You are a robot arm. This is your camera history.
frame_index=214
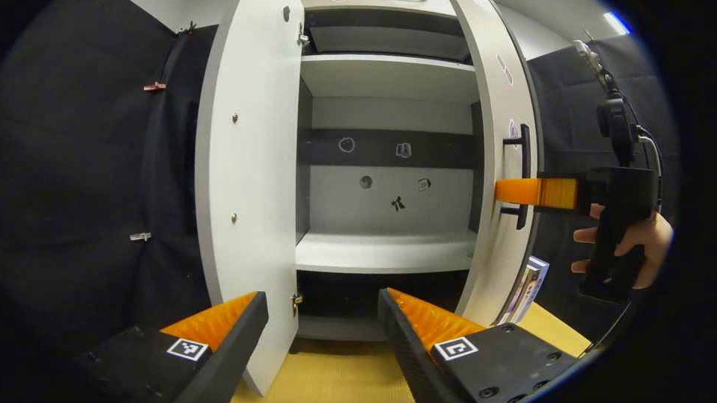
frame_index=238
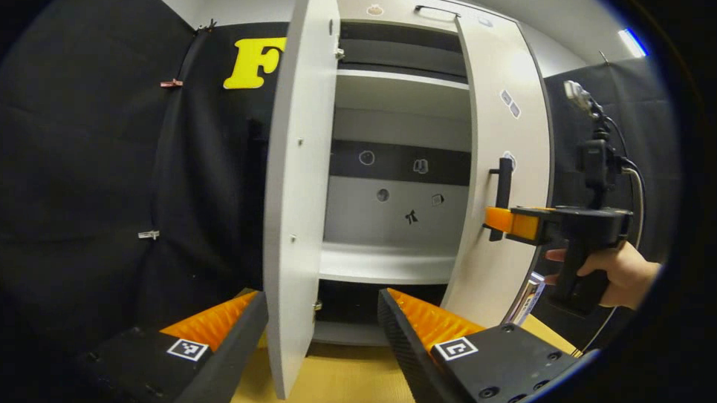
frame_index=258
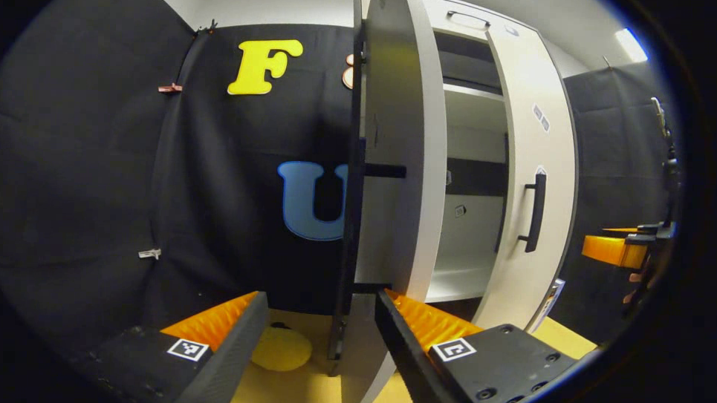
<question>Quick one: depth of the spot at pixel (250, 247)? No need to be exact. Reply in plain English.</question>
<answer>The camera sees the spot at pixel (250, 247) at a depth of 812 millimetres.</answer>
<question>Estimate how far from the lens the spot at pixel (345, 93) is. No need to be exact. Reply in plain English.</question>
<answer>The depth of the spot at pixel (345, 93) is 841 millimetres.</answer>
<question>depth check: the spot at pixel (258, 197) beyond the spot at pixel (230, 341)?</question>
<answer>yes</answer>
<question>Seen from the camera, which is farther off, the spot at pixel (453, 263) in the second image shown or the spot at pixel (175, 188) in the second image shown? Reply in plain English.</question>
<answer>When the spot at pixel (453, 263) in the second image shown and the spot at pixel (175, 188) in the second image shown are compared by camera distance, the farther is the spot at pixel (175, 188) in the second image shown.</answer>
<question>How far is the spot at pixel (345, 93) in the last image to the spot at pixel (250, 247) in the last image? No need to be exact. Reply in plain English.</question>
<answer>Going straight from the spot at pixel (345, 93) in the last image to the spot at pixel (250, 247) in the last image covers 772 millimetres.</answer>
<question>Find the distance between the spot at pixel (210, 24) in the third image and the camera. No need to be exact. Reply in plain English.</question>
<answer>From the lens, the spot at pixel (210, 24) in the third image is about 663 millimetres away.</answer>
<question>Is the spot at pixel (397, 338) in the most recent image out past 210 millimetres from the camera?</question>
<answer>no</answer>
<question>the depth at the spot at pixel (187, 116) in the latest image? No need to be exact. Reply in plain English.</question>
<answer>The depth of the spot at pixel (187, 116) in the latest image is 669 millimetres.</answer>
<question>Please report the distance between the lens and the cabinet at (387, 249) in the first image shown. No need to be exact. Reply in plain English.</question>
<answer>The photo places the cabinet at (387, 249) in the first image shown at a depth of 537 millimetres.</answer>
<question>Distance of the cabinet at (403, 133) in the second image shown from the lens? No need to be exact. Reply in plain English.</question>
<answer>The cabinet at (403, 133) in the second image shown lies at roughly 679 millimetres from the camera.</answer>
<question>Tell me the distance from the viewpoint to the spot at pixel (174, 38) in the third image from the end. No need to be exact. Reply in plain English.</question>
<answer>The camera depth at the spot at pixel (174, 38) in the third image from the end is 616 millimetres.</answer>
